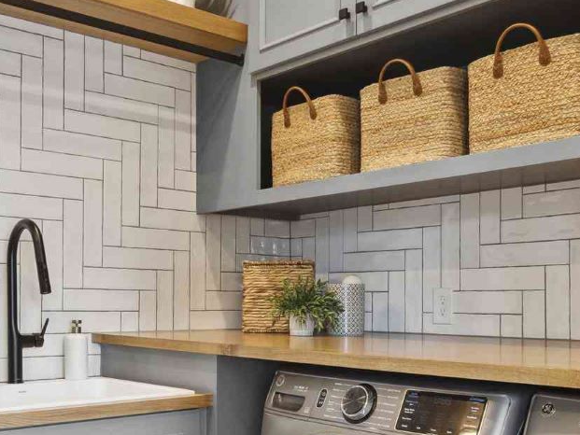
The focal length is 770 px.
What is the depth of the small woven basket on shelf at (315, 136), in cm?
238.9
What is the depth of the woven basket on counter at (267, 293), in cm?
262.9
